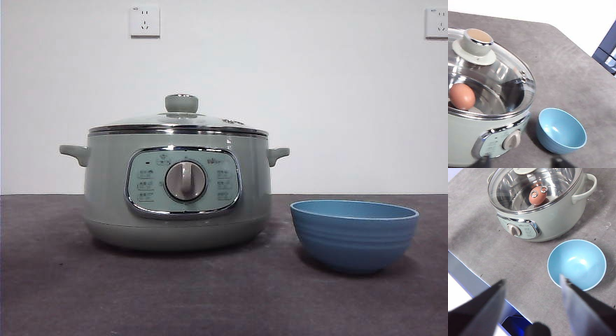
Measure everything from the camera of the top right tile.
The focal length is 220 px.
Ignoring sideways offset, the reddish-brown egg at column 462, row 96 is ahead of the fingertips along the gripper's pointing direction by 26.3 centimeters.
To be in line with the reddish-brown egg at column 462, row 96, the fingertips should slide 10.2 centimeters left.
